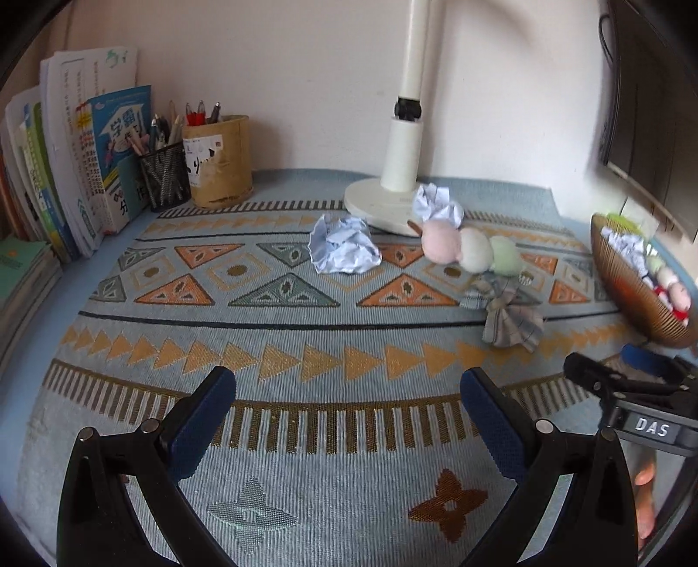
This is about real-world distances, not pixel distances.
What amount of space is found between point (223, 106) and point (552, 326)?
507mm

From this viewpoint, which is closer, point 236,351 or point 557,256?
point 236,351

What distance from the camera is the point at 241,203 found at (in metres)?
0.335

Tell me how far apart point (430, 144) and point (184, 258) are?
0.382m

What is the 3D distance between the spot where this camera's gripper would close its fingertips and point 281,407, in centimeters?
4.9

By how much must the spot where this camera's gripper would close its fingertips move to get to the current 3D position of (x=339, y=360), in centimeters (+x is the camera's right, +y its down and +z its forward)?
(-0.4, 0.9, 3.5)

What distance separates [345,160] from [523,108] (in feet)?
1.097

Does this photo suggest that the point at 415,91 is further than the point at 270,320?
Yes

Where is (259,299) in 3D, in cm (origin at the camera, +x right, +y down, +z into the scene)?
(-6.7, 0.6, 20.2)

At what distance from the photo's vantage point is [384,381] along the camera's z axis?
15.6cm

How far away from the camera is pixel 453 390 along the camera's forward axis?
0.151 meters

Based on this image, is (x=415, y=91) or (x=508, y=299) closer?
(x=508, y=299)

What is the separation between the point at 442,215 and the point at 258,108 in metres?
0.309

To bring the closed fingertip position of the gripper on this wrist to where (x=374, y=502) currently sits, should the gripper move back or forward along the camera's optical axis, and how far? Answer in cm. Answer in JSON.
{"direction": "back", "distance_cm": 3.0}

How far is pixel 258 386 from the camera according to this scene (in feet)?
0.485

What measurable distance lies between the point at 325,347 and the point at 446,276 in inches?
5.26

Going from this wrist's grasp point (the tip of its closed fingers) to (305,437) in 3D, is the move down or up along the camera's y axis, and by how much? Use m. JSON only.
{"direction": "down", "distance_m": 0.043}

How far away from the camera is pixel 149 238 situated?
265 millimetres

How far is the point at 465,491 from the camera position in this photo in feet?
0.335

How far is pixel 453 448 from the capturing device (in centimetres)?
12.2

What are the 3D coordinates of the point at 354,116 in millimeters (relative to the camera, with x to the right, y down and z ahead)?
(13, -260, 338)

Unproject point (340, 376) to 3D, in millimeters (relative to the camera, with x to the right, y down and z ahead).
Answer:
(-4, 52, 157)

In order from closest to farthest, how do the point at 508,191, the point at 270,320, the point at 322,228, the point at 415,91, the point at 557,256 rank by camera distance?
the point at 270,320
the point at 322,228
the point at 415,91
the point at 557,256
the point at 508,191

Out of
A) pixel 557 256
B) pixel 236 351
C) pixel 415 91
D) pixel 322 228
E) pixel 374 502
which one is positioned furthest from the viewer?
pixel 557 256

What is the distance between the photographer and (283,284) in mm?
216

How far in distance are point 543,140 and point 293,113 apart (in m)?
0.442

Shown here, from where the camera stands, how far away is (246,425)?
128 millimetres
